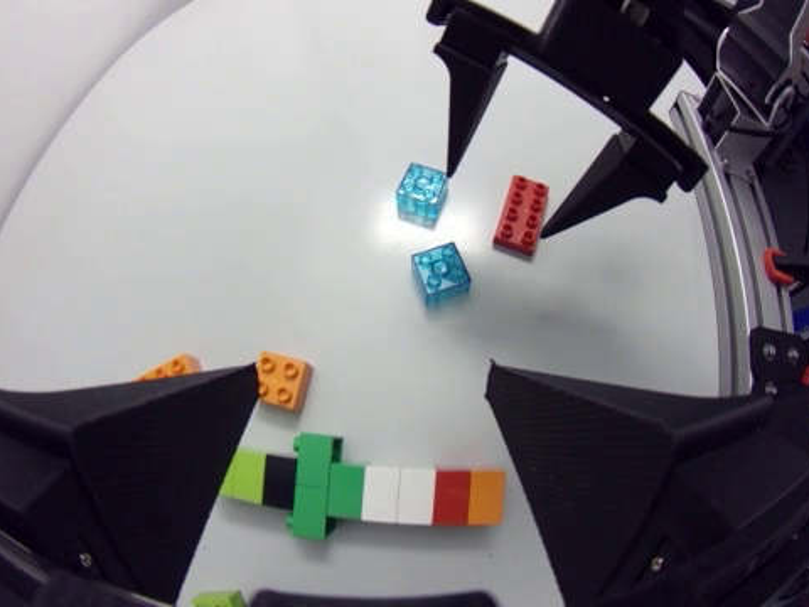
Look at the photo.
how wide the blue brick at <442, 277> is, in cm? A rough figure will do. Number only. 3
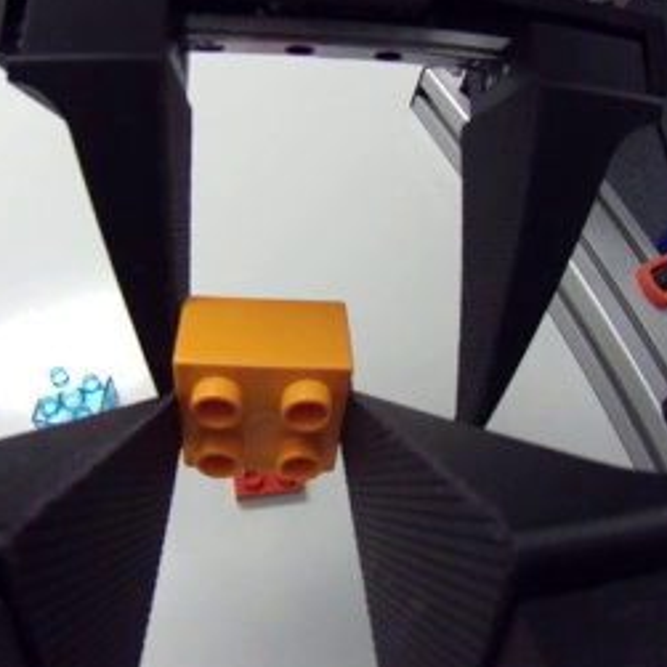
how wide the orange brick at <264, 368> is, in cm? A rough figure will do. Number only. 3
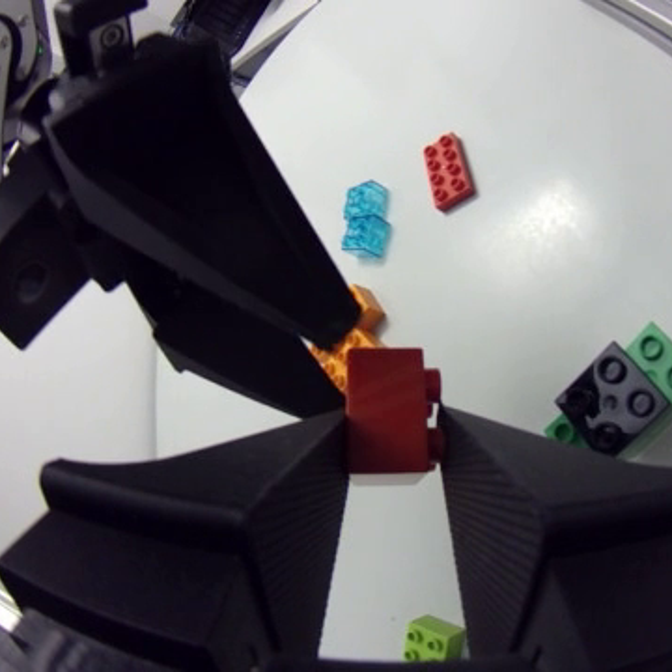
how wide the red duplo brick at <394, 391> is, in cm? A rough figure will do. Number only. 2
